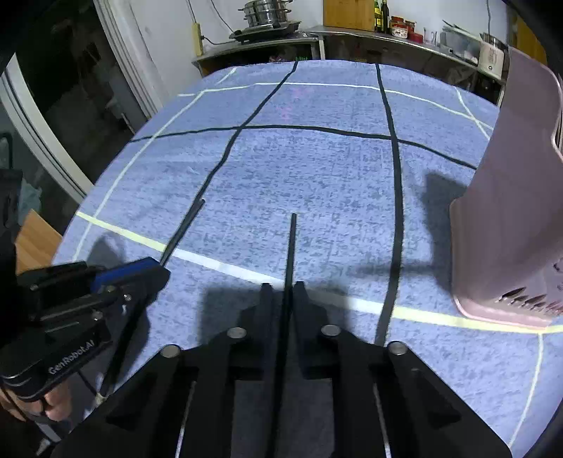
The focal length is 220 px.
- distance from camera to pixel (391, 76) (centimeters): 26.7
- distance from camera to pixel (157, 196) (centimeters): 19.2
- distance from camera to pixel (185, 311) (centimeters): 12.9
- distance from camera to pixel (385, 70) (centimeters): 27.8
- distance from camera to pixel (261, 326) (centimeters): 8.2
- distance from camera to pixel (120, 190) (centimeters): 21.6
- estimated depth of pixel (115, 284) (centimeters): 10.5
